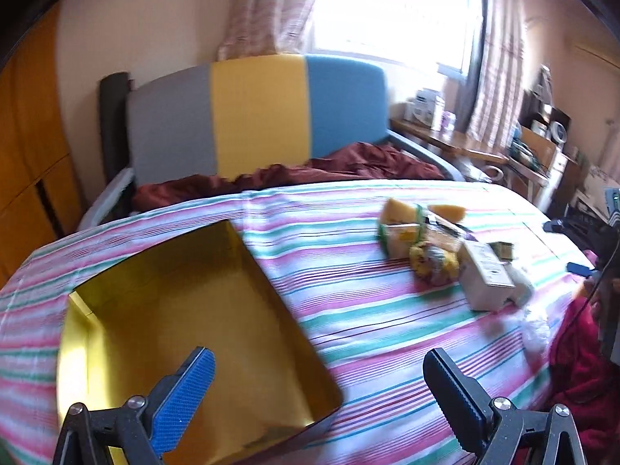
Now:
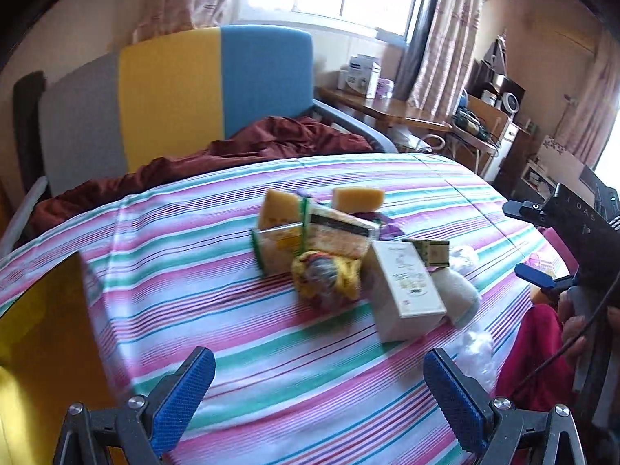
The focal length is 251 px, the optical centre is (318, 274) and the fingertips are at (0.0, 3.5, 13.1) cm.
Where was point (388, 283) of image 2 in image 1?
[477, 266]
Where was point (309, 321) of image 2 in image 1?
[422, 291]
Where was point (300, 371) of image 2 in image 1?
[420, 321]
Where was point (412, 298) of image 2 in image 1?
[493, 275]
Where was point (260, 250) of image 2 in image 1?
[387, 239]
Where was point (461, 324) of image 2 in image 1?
[523, 303]
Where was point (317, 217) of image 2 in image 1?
[428, 219]
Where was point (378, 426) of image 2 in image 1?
[474, 363]
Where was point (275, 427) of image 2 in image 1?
[407, 357]
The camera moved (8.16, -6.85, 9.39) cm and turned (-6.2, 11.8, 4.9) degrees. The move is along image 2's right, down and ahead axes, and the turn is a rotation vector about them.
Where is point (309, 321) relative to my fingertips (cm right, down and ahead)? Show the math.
Same point in image 1: (422, 291)
Lens distortion: small
Without the rotation = (422, 291) rotated by (6.2, -11.8, -4.9) degrees = (365, 257)
Disparity in y = 257 - 321 = -64 px
Pixels from centre = 257 - 274 = -17 px
Depth = (focal length * move down - pixels from centre * move ahead) / disparity = (251 * (-6.85) - (-17) * 9.39) / (-64) = (-1719.35 - (-159.63)) / (-64) = -1559.72 / (-64) = 24.4 cm
Right of the camera = (x - centre x) * depth / focal length = (309 - 318) * 24.4 / 251 = -0.9 cm
Down from the camera = (y - centre y) * depth / focal length = (321 - 274) * 24.4 / 251 = 4.6 cm
Offset = (right, down, depth) - fingertips = (-0.9, 4.6, 24.4) - (0.0, 3.5, 13.1) = (-0.9, 1.1, 11.3) cm
Between the fingers? no
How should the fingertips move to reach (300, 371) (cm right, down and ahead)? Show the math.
Same point in image 1: (420, 321)
Lens distortion: small
Without the rotation = (420, 321) rotated by (6.2, -11.8, -4.9) degrees = (365, 285)
Disparity in y = 285 - 371 = -86 px
Pixels from centre = 285 - 274 = 11 px
Depth = (focal length * move down - pixels from centre * move ahead) / disparity = (251 * (-6.85) - 11 * 9.39) / (-86) = (-1719.35 - 103.29) / (-86) = -1822.64 / (-86) = 21.2 cm
Right of the camera: about -1.6 cm
Down from the camera: about 8.6 cm
Offset = (right, down, depth) - fingertips = (-1.6, 8.6, 21.2) - (0.0, 3.5, 13.1) = (-1.6, 5.1, 8.1) cm
Between the fingers? no
